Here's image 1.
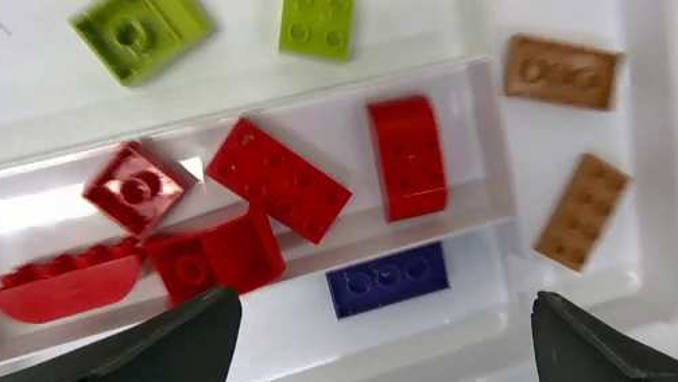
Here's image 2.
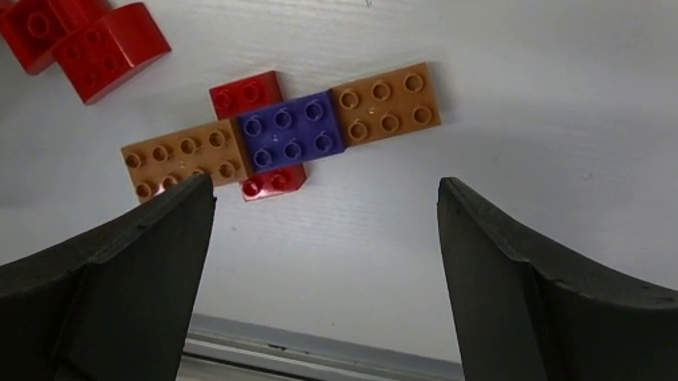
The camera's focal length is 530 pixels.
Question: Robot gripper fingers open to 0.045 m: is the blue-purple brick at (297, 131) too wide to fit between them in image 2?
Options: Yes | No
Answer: No

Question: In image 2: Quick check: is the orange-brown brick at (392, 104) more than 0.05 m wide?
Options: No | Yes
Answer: No

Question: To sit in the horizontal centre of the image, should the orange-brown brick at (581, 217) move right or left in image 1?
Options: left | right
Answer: left

